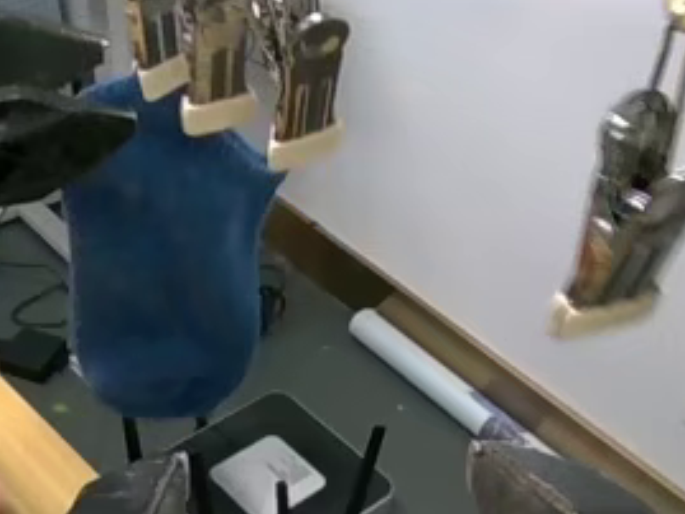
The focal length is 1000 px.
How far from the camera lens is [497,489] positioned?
97 mm

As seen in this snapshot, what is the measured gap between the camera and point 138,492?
0.084 meters

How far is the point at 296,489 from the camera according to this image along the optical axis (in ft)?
3.706

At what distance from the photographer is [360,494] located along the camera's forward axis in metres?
1.081

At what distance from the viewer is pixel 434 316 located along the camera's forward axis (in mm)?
1388

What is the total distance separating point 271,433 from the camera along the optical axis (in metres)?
1.204

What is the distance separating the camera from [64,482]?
40.7cm
